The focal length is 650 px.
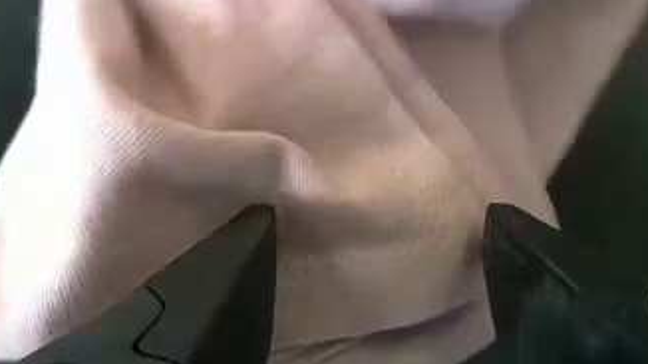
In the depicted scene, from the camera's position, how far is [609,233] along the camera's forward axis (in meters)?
0.15

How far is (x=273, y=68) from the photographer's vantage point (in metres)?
0.12

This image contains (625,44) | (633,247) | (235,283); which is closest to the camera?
(235,283)

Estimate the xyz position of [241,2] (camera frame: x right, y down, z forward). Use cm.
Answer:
(-1.5, -3.4, 11.8)

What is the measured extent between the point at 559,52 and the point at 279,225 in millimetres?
108

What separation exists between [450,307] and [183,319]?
67mm

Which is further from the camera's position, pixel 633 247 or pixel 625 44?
pixel 625 44

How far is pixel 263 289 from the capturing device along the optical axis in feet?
0.30

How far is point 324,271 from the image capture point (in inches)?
4.54

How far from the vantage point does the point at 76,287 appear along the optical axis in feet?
0.34

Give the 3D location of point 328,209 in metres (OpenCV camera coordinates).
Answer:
(0.001, 0.005, 0.112)

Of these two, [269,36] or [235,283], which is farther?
[269,36]

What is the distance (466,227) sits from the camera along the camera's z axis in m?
0.12

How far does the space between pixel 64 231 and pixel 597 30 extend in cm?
15.8

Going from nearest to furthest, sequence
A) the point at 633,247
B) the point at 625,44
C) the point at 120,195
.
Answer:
the point at 120,195
the point at 633,247
the point at 625,44

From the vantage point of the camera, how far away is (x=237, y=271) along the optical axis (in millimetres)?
79

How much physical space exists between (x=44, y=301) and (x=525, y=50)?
0.432 feet

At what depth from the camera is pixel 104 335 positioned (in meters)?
0.06

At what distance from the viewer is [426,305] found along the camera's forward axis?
0.12 m

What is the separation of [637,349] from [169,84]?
87 mm

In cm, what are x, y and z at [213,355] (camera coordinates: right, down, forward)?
(-1.1, 1.7, 6.7)

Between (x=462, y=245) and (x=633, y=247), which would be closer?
(x=462, y=245)

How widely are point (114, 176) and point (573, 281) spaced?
0.07 meters
